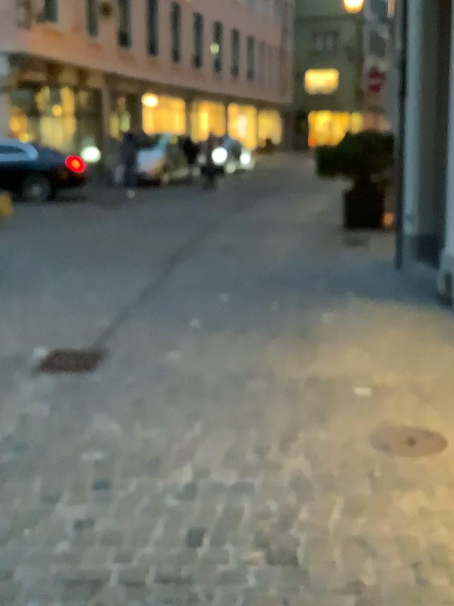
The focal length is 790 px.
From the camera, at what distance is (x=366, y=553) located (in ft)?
8.37

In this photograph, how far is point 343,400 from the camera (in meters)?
4.02

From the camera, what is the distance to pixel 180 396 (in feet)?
13.7

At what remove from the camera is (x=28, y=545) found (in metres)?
2.67

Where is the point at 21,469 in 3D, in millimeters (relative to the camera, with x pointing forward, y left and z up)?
(3290, 844, -678)

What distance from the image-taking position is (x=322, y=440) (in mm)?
3491

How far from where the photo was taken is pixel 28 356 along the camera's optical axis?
4.95 m

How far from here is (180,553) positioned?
8.49ft

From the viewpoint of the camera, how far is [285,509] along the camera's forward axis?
286 centimetres

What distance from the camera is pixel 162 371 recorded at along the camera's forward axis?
464 centimetres
